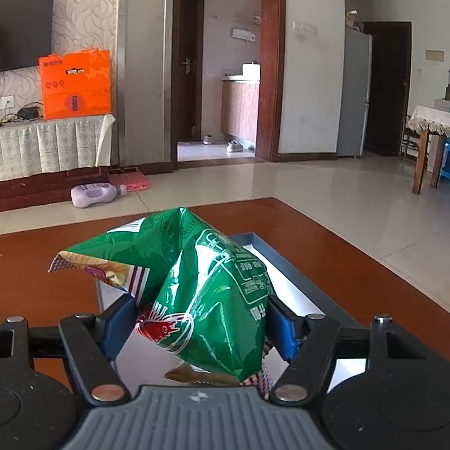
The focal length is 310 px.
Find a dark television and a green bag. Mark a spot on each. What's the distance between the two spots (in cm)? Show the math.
Dark television: pixel (4, 35), depth ≈ 144.4 cm
Green bag: pixel (199, 289), depth ≈ 11.1 cm
Difference across the image ≈ 184.8 cm
Depth difference = 144.4 - 11.1 = 133.3 cm
Total distance = √(difference across the image² + depth difference²) = √(184.8² + 133.3²) = 227.9 cm
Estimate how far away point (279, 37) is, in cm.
229.2
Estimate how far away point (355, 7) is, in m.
3.66
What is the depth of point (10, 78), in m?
1.66
